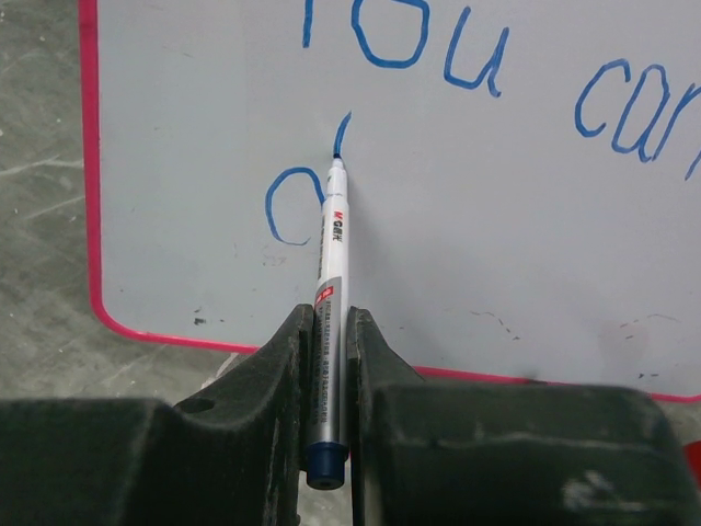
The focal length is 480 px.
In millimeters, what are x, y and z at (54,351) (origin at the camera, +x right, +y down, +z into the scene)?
(-161, 48, 257)

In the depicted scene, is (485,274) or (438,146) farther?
(485,274)

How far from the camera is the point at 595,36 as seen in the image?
0.593 ft

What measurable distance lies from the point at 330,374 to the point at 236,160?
11.6cm

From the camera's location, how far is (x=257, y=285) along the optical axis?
241 millimetres

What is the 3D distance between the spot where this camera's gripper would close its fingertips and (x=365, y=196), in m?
0.083

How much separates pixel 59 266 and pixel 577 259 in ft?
0.941

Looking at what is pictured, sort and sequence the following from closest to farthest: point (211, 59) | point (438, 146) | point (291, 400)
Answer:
point (291, 400) < point (211, 59) < point (438, 146)

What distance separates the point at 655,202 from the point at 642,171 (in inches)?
0.87

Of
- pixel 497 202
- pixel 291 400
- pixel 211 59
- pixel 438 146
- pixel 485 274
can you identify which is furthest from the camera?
pixel 485 274

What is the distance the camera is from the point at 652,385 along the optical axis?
1.080ft

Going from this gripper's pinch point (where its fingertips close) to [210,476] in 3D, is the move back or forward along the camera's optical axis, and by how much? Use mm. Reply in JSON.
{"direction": "back", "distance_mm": 97}

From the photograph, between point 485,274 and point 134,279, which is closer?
point 134,279

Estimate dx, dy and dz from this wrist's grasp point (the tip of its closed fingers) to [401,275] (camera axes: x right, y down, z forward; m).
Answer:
(0.031, -0.012, 0.097)

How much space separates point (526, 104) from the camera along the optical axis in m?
0.196

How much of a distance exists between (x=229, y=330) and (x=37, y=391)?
0.105m

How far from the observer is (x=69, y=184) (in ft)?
0.929

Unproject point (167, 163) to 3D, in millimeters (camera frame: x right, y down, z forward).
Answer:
(-76, -41, 197)

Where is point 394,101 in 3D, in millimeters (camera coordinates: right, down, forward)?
(18, -65, 190)

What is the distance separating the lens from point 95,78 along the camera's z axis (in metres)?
0.173

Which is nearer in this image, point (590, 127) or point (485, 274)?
point (590, 127)

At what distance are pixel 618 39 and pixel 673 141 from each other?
61 mm

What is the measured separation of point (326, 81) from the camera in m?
0.183

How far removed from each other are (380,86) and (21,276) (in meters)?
0.223

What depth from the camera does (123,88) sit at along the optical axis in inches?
6.97

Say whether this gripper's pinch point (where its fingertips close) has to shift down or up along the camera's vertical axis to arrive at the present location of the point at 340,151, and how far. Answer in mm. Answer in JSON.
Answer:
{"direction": "up", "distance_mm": 65}

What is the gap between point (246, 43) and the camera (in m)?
0.172
